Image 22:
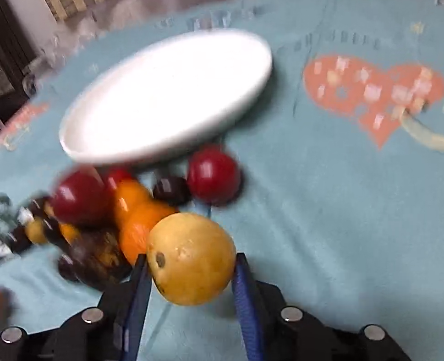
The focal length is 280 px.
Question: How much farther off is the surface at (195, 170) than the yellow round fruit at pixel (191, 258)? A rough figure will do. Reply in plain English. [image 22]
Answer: The offset in depth of the surface at (195, 170) relative to the yellow round fruit at pixel (191, 258) is 9 centimeters.

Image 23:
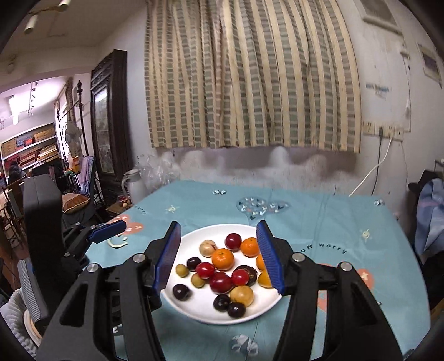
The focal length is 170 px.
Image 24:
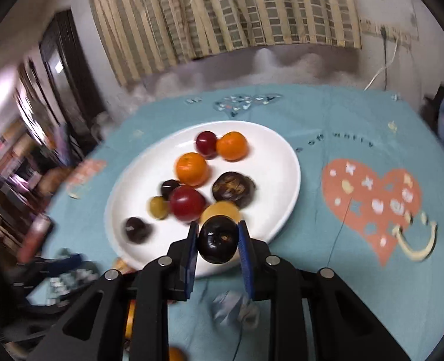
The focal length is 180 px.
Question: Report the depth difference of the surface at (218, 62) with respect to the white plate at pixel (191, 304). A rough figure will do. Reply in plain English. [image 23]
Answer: Measured from the camera, the surface at (218, 62) sits behind the white plate at pixel (191, 304) by 54 centimeters.

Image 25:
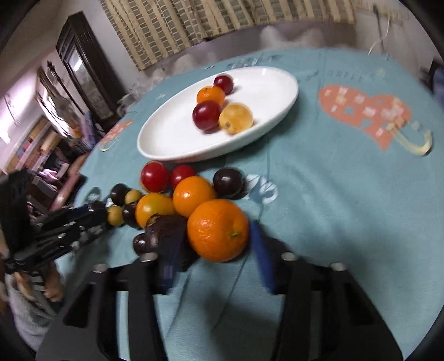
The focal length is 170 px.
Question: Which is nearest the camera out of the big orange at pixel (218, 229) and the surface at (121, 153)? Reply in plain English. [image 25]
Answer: Between the big orange at pixel (218, 229) and the surface at (121, 153), the one that comes first in depth is the big orange at pixel (218, 229).

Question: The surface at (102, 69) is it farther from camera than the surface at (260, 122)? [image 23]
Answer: Yes.

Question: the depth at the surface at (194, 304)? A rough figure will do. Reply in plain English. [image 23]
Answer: The distance from the camera to the surface at (194, 304) is 24 centimeters.

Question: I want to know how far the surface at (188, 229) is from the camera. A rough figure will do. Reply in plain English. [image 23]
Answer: From the lens, the surface at (188, 229) is about 45 centimeters away.

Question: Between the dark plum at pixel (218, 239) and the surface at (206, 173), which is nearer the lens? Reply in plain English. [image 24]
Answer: The nearer to the camera, of the surface at (206, 173) and the dark plum at pixel (218, 239), is the dark plum at pixel (218, 239).

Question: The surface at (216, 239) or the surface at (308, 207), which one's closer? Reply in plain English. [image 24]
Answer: Between the surface at (308, 207) and the surface at (216, 239), the one that comes first in depth is the surface at (216, 239).

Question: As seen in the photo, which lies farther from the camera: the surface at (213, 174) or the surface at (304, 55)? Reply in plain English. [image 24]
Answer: From the camera's viewpoint, the farther of the surface at (213, 174) and the surface at (304, 55) is the surface at (304, 55).

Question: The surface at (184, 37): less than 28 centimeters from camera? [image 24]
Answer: No.

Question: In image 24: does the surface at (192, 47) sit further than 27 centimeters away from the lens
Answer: Yes.

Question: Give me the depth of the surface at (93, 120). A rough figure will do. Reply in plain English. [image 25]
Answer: Judging by eye, the surface at (93, 120) is 139 centimeters from the camera.

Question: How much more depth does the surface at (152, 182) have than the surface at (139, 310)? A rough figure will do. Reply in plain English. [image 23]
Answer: Along the viewing axis, the surface at (152, 182) lies beyond the surface at (139, 310) by 114 centimeters.

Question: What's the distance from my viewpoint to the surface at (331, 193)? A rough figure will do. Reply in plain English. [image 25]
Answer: The surface at (331, 193) sits 11 centimeters from the camera.

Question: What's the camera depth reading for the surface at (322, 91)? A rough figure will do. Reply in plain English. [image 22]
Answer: Judging by eye, the surface at (322, 91) is 24 centimeters from the camera.

